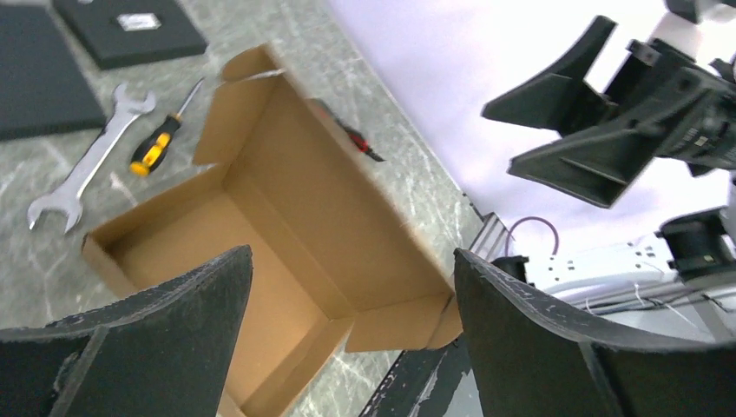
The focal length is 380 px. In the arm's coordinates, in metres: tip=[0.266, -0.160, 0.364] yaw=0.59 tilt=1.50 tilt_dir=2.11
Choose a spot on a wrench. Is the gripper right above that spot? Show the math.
Wrench: at (62, 201)
Going straight down, the gripper lands at: (169, 378)
Offset right in the image ≈ -0.152 m
Offset up in the image ≈ 0.152 m
Image right, in the arm's axes = (cos(yaw), sin(yaw)) = (cos(0.59), sin(0.59)) = (0.831, 0.556)
Image up, in the arm's axes = (-sin(yaw), cos(yaw)) = (-0.556, 0.831)
Move = offset right · image right + offset up · image up = -0.152 · (0.831, 0.556) + 0.152 · (-0.556, 0.831) = (-0.211, 0.042) m
New position = tip + move = (0.266, -0.160) + (-0.211, 0.042) = (0.055, -0.118) m
Distance to move = √((-0.211)² + 0.042²) = 0.215 m
Lined up (within 0.02 m)? 0.215 ≥ 0.02, so no
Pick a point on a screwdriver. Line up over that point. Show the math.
Screwdriver: at (149, 154)
Going straight down, the gripper lands at: (169, 378)
Offset right in the image ≈ -0.097 m
Offset up in the image ≈ 0.231 m
Image right, in the arm's axes = (cos(yaw), sin(yaw)) = (cos(0.59), sin(0.59)) = (0.831, 0.556)
Image up, in the arm's axes = (-sin(yaw), cos(yaw)) = (-0.556, 0.831)
Move = offset right · image right + offset up · image up = -0.097 · (0.831, 0.556) + 0.231 · (-0.556, 0.831) = (-0.209, 0.138) m
New position = tip + move = (0.266, -0.160) + (-0.209, 0.138) = (0.057, -0.022) m
Distance to move = √((-0.209)² + 0.138²) = 0.250 m
Lined up before the move (within 0.02 m)? 0.250 ≥ 0.02, so no
